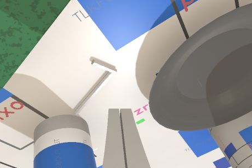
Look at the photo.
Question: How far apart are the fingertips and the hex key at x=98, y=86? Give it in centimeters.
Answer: 6.6 cm.

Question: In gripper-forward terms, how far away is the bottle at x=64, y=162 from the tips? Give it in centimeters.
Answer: 1.1 cm ahead.

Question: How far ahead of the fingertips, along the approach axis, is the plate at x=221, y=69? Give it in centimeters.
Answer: 8.2 cm in the pointing direction.

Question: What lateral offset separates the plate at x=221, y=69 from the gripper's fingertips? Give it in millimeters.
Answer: Something like 102 mm to the right.

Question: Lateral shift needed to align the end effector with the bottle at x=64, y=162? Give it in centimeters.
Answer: Approximately 3.9 cm to the left.

